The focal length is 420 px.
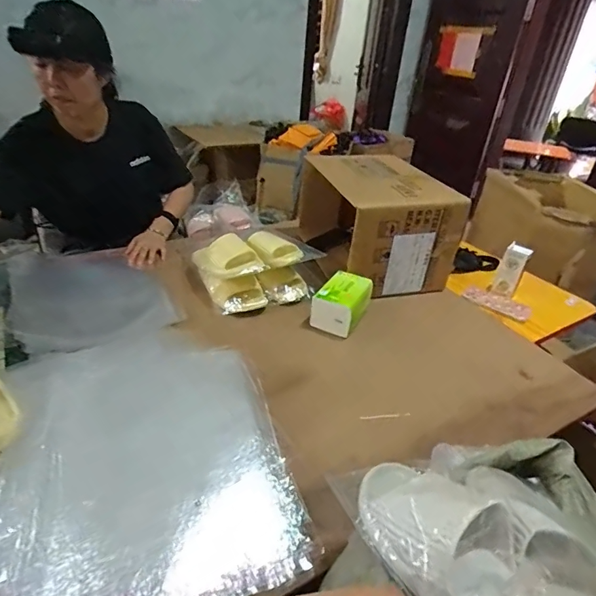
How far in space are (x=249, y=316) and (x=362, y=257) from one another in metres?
0.278

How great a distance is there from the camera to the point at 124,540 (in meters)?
0.498

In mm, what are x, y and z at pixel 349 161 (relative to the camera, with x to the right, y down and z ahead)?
(139, -370, 1146)

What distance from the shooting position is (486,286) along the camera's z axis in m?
1.123

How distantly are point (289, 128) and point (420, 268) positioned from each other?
1.370 m

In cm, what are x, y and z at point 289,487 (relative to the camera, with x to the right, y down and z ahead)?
(-1.1, 26.2, 58.4)

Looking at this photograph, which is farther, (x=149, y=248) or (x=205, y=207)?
(x=205, y=207)

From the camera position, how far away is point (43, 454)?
563mm

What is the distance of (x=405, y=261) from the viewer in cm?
96.1

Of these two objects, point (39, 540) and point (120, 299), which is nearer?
point (39, 540)

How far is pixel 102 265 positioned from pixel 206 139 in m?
1.459

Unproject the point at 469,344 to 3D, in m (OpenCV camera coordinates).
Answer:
(0.405, 0.110, 0.997)

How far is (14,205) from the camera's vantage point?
1.264 meters

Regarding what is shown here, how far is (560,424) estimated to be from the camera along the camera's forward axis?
73.5 cm

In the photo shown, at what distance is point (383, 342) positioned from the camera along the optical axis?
3.267ft

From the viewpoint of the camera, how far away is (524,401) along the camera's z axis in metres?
0.751

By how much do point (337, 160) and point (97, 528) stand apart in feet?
3.176

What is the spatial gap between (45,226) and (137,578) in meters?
1.181

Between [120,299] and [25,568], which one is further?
[120,299]

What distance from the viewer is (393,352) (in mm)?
1005

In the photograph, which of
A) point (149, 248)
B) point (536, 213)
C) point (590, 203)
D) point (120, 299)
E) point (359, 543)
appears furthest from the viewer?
point (590, 203)

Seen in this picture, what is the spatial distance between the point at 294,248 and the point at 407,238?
0.846 feet

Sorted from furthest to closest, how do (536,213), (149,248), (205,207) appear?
(536,213)
(205,207)
(149,248)
